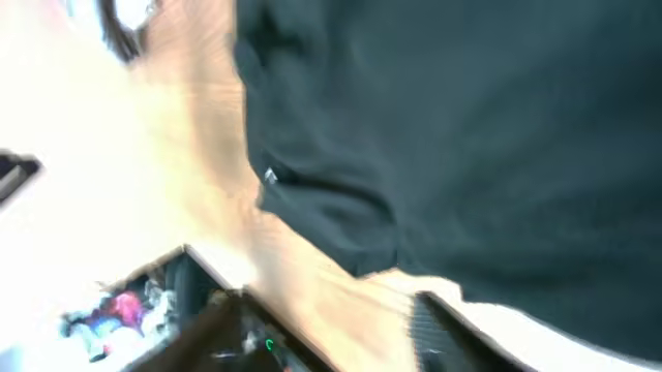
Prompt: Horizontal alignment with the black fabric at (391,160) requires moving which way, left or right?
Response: Right

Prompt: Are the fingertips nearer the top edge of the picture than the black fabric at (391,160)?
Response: No

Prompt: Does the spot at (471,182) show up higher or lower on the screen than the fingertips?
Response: Higher

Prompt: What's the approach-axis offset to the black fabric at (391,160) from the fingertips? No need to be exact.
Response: 10 cm

